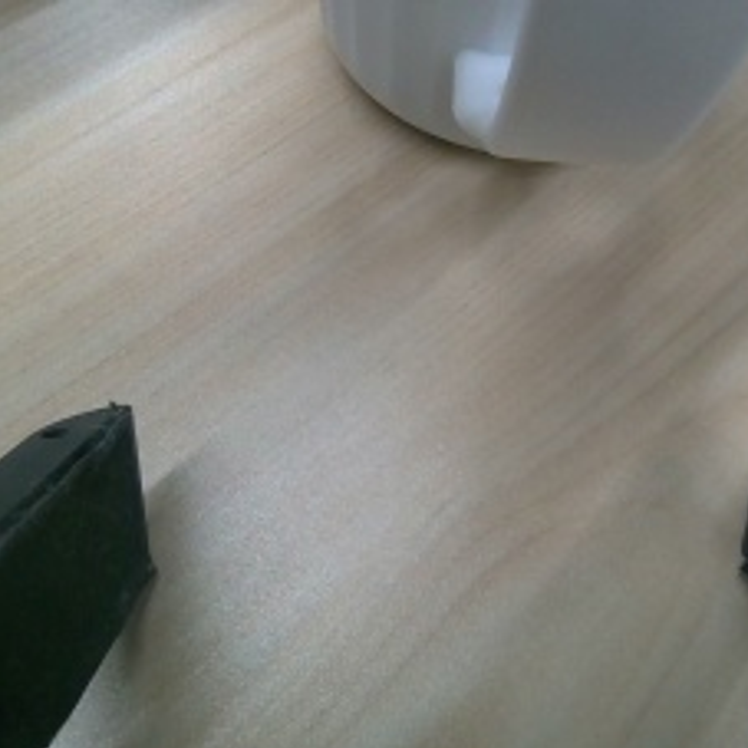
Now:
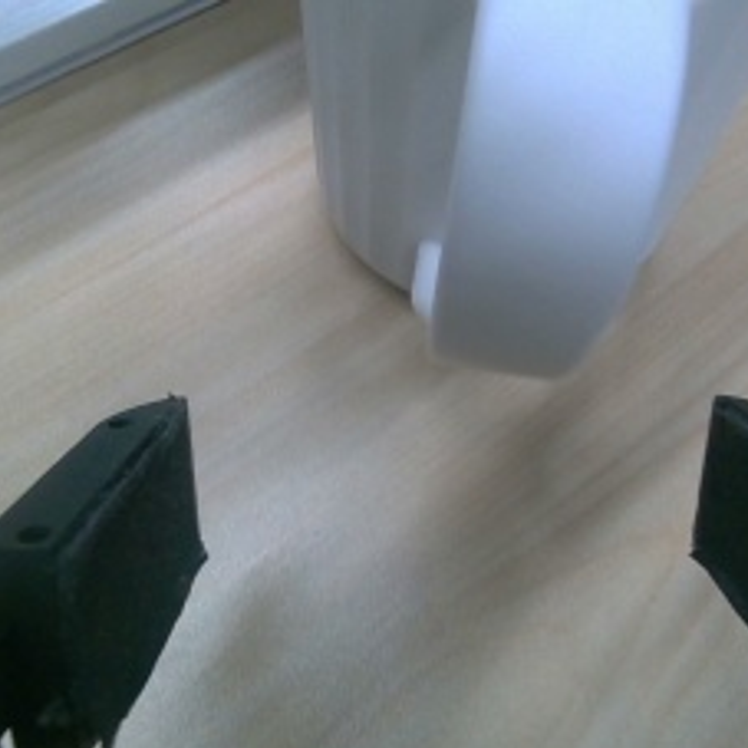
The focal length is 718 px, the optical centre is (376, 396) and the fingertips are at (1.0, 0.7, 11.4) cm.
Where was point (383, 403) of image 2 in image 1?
[420, 263]
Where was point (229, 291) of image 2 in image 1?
[226, 152]
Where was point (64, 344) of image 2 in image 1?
[32, 221]
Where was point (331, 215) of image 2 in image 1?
[343, 63]
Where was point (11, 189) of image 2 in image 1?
out of view
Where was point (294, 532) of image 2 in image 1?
[327, 412]
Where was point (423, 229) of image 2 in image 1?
[464, 42]
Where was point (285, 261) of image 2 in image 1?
[290, 116]
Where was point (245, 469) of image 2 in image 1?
[262, 344]
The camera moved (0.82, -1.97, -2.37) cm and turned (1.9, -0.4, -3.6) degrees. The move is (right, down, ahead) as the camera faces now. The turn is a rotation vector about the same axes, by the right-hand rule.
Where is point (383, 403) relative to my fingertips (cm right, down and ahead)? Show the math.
Match in image 1: (420, 263)
Lens distortion: small
With the camera's turn undone = (420, 263) rotated by (-1.9, 0.4, 3.6) degrees = (432, 291)
Parallax in y = 291 - 403 = -112 px
Pixels from centre = 291 - 396 = -105 px
Depth = (focal length * move down - pixels from centre * move ahead) / parallax = (718 * (-1.97) - (-105) * (-2.37)) / (-112) = (-1414.46 - 248.85) / (-112) = -1663.31 / (-112) = 14.9 cm
Right of the camera = (x - centre x) * depth / focal length = (383 - 376) * 14.9 / 718 = 0.1 cm
Down from the camera = (y - centre y) * depth / focal length = (403 - 396) * 14.9 / 718 = 0.1 cm
Offset = (right, down, depth) - fingertips = (0.1, 0.1, 14.9) - (1.0, 0.7, 11.4) = (-0.9, -0.6, 3.5) cm
Between the fingers? no
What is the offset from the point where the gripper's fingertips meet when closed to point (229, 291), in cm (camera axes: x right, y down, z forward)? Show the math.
Match in image 1: (226, 152)
Lens distortion: small
With the camera's turn undone = (226, 152) rotated by (-1.9, 0.4, 3.6) degrees = (247, 170)
Parallax in y = 170 - 291 = -121 px
Pixels from centre = 170 - 396 = -226 px
Depth = (focal length * move down - pixels from centre * move ahead) / parallax = (718 * (-1.97) - (-226) * (-2.37)) / (-121) = (-1414.46 - 535.62) / (-121) = -1950.08 / (-121) = 16.1 cm
Right of the camera = (x - centre x) * depth / focal length = (229 - 376) * 16.1 / 718 = -3.3 cm
Down from the camera = (y - centre y) * depth / focal length = (291 - 396) * 16.1 / 718 = -2.4 cm
Offset = (right, down, depth) - fingertips = (-3.3, -2.4, 16.1) - (1.0, 0.7, 11.4) = (-4.3, -3.1, 4.7) cm
Between the fingers? no
